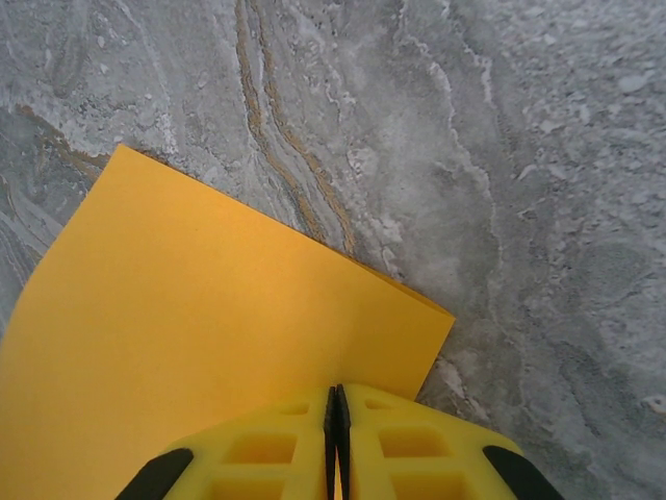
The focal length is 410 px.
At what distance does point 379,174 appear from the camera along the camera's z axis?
8.5 centimetres

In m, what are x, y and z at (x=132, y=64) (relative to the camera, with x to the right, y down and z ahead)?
(-0.053, -0.049, 0.105)

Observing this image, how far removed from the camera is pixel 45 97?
0.389ft

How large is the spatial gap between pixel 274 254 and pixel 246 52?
47 millimetres

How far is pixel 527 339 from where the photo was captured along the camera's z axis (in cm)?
7.9

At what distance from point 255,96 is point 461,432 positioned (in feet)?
0.27

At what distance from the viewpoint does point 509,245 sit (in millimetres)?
78

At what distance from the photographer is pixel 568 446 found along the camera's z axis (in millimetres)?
78

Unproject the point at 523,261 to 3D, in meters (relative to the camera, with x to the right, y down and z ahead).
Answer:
(0.036, 0.002, 0.077)

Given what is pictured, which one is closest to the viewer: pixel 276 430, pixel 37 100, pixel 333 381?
pixel 276 430

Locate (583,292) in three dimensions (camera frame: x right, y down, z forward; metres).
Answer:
(0.046, 0.008, 0.074)

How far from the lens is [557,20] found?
0.232 ft

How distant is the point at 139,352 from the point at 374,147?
3.38 inches

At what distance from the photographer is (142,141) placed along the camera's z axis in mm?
107

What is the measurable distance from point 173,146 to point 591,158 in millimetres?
93

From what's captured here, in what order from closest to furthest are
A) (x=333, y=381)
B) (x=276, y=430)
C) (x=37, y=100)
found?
(x=276, y=430) → (x=333, y=381) → (x=37, y=100)

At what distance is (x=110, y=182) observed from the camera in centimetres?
11.1

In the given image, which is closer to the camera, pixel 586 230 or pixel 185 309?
pixel 586 230

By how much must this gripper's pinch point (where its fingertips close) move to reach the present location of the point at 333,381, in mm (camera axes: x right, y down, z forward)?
(-1, -5, 0)

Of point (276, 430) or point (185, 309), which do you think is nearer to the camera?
point (276, 430)

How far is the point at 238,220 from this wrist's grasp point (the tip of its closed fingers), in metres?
0.05

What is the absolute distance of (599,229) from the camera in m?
0.07

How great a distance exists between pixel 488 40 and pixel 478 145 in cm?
1.9

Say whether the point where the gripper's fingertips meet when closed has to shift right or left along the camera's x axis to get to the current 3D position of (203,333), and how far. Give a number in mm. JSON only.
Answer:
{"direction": "left", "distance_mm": 35}

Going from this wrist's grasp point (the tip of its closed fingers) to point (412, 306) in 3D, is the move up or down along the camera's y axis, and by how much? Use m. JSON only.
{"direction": "up", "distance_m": 0.024}

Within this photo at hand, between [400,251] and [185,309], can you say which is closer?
[400,251]

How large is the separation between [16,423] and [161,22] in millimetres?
143
